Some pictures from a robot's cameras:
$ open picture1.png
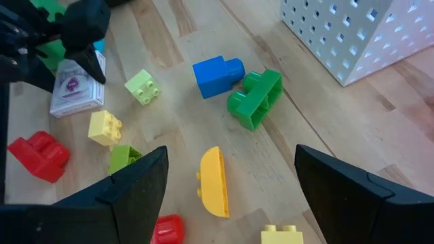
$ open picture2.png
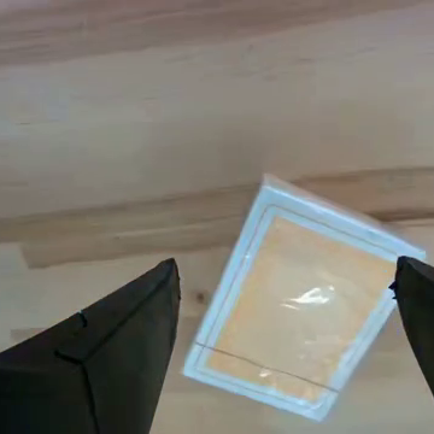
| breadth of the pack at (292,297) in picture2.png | 66 mm |
